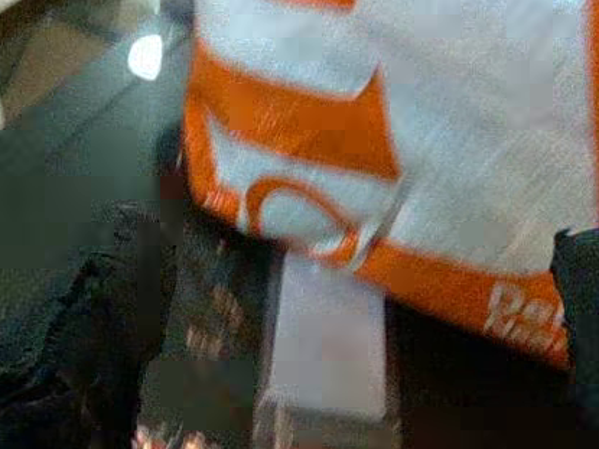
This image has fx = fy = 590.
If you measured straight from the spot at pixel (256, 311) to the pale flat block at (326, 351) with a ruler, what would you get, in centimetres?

4.0 centimetres

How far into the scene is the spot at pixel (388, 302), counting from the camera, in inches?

11.2 inches

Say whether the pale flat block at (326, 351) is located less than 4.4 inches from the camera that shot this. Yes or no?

no

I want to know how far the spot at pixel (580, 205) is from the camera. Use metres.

0.189 metres

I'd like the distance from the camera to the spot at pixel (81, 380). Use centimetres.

6.7 centimetres

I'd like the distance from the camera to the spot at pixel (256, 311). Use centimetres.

28.0 centimetres

